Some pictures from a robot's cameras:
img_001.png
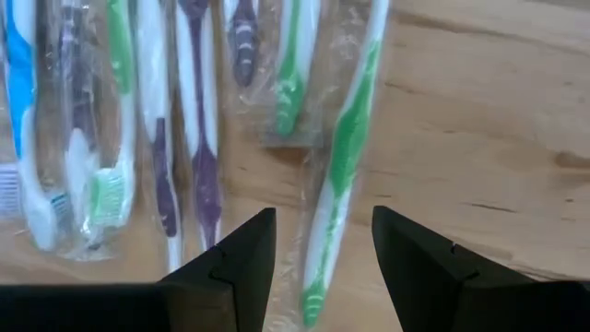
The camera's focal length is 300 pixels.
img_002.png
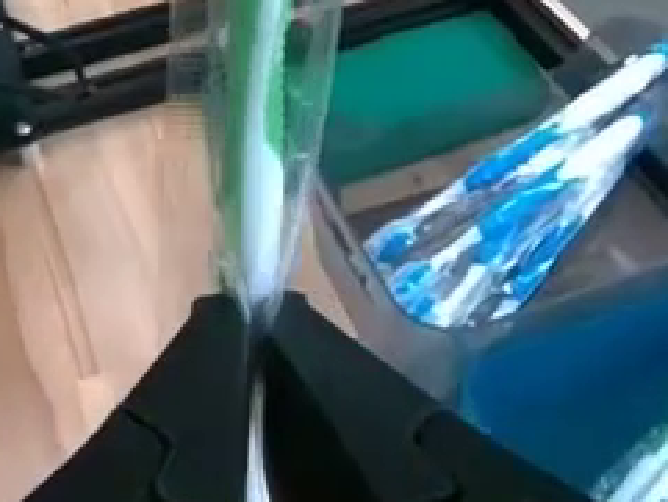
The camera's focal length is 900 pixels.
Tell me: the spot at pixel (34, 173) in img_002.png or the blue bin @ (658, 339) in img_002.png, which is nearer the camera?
blue bin @ (658, 339) in img_002.png
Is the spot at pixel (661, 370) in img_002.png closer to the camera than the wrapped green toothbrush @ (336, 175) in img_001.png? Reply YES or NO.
NO
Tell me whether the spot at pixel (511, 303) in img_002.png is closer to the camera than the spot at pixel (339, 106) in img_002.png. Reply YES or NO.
YES
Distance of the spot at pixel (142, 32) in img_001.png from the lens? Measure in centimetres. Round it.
12
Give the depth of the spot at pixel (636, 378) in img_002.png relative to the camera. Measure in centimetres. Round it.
40
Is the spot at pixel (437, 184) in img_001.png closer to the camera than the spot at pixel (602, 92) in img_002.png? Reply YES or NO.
YES
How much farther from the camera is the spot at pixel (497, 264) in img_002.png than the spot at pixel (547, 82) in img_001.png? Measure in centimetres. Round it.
33
